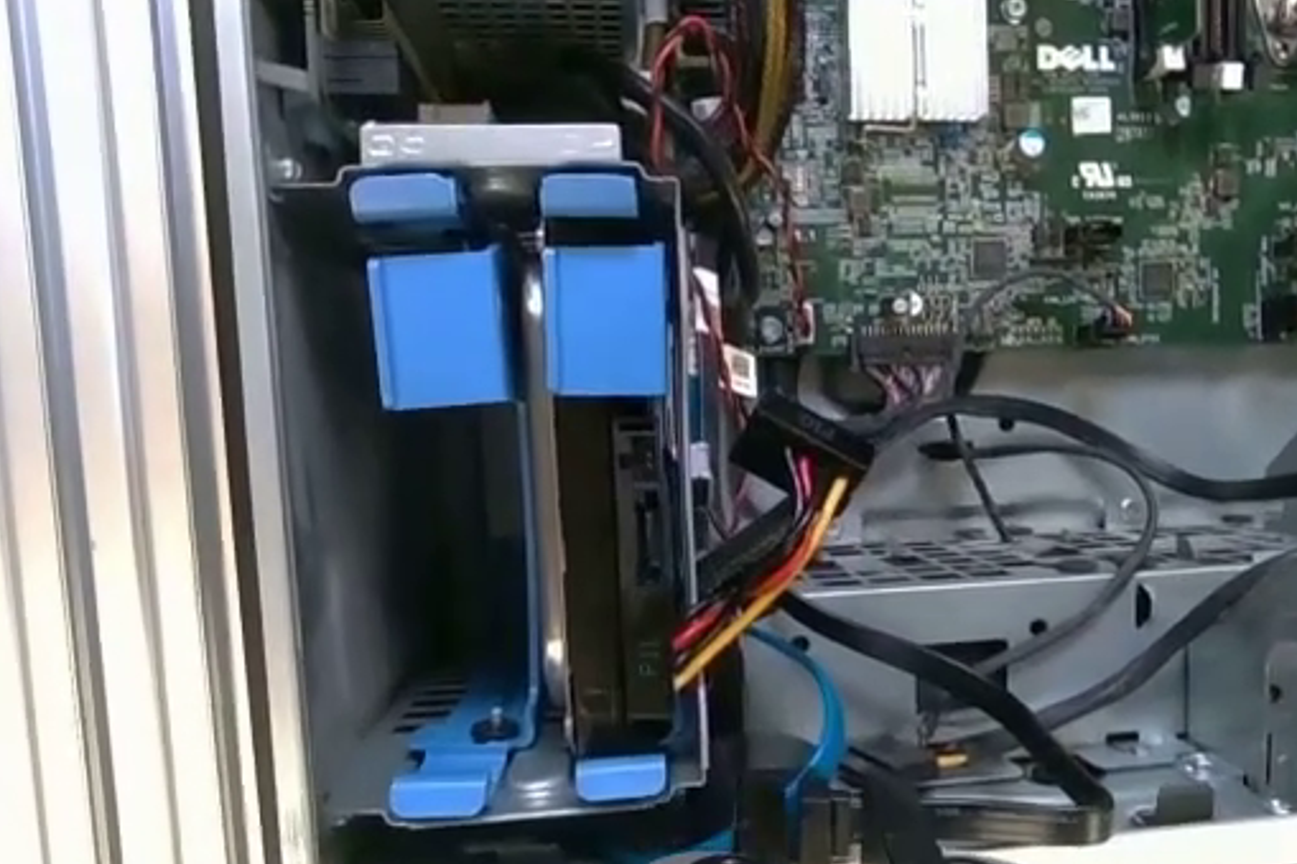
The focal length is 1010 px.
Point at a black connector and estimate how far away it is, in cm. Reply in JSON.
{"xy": [783, 424], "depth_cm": 18.0}
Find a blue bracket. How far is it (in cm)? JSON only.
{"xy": [459, 768], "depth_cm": 18.6}
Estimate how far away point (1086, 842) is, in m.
0.18
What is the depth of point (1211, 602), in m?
0.24
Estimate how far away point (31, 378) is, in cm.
31.1
